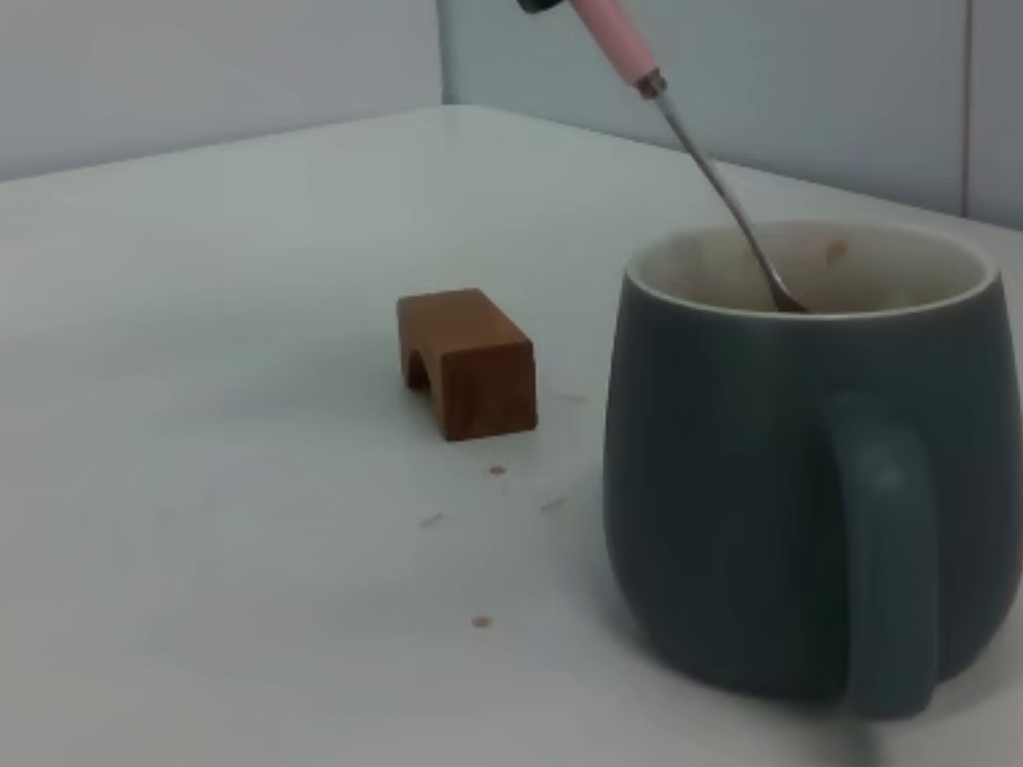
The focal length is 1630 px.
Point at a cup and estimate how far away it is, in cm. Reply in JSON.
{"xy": [817, 518], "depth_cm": 32.1}
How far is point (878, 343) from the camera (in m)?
0.311
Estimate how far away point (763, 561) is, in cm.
32.9
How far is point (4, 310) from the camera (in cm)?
66.4
